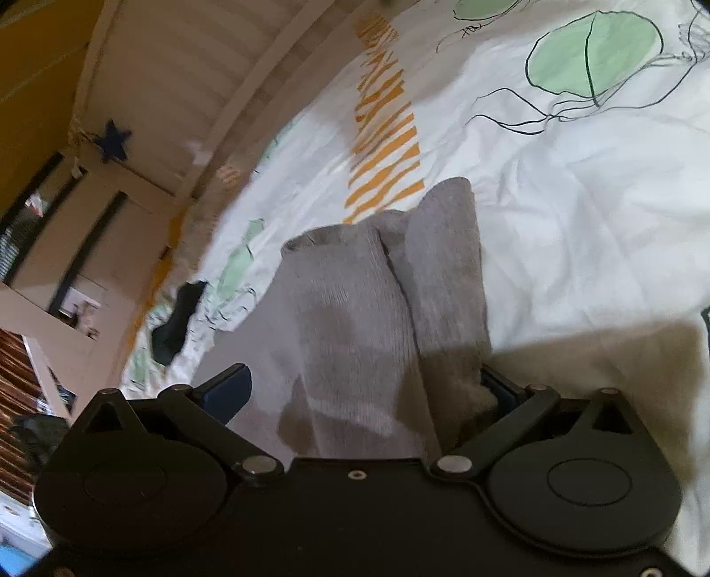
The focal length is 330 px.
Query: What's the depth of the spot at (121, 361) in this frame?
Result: In this image, the depth of the spot at (121, 361) is roughly 1.042 meters.
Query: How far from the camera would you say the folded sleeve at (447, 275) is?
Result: Relative to the camera, the folded sleeve at (447, 275) sits at a depth of 0.133 meters.
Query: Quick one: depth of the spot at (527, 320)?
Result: In camera coordinates, the spot at (527, 320) has a depth of 0.110 meters.
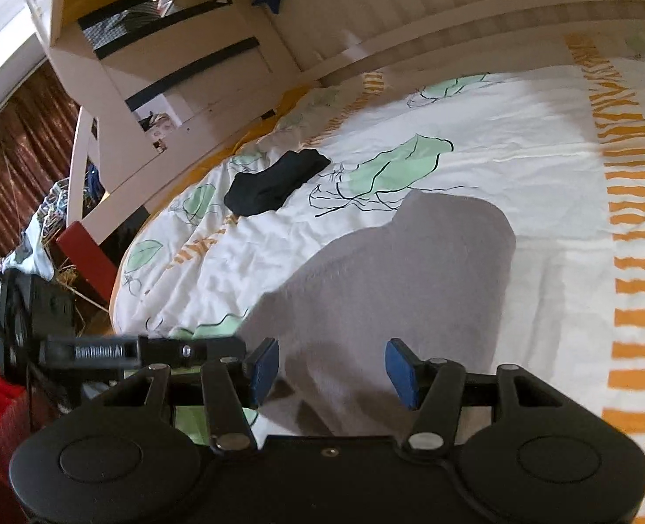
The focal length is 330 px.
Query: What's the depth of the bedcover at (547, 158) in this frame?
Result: In this image, the depth of the bedcover at (547, 158) is roughly 0.344 meters.
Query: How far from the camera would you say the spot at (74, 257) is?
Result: Relative to the camera, the spot at (74, 257) sits at a depth of 0.846 meters.
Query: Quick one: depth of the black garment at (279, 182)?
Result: In camera coordinates, the black garment at (279, 182) has a depth of 0.708 meters.
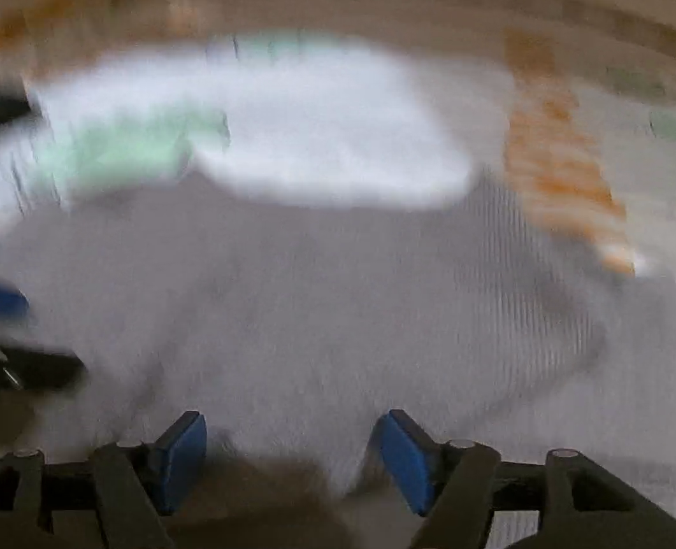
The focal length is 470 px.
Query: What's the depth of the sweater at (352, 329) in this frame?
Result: In this image, the depth of the sweater at (352, 329) is roughly 0.199 meters.
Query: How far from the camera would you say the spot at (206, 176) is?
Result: Relative to the camera, the spot at (206, 176) sits at a depth of 0.313 meters.
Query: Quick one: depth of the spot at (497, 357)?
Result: In camera coordinates, the spot at (497, 357) has a depth of 0.187 meters.
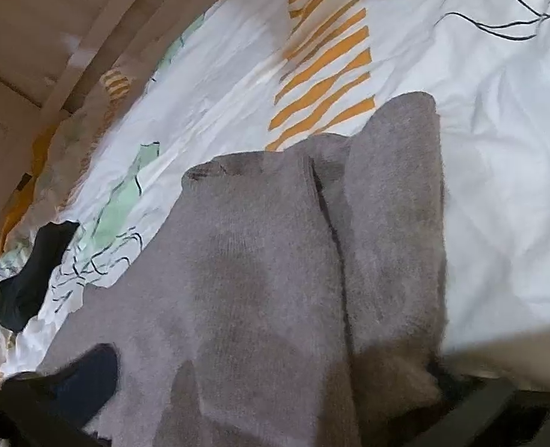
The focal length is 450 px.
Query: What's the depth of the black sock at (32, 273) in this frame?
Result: In this image, the depth of the black sock at (32, 273) is roughly 0.742 meters.
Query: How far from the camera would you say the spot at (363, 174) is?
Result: Relative to the camera, the spot at (363, 174) sits at a depth of 0.153 meters.
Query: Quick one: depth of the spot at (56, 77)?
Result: In camera coordinates, the spot at (56, 77) has a depth of 1.412 meters.
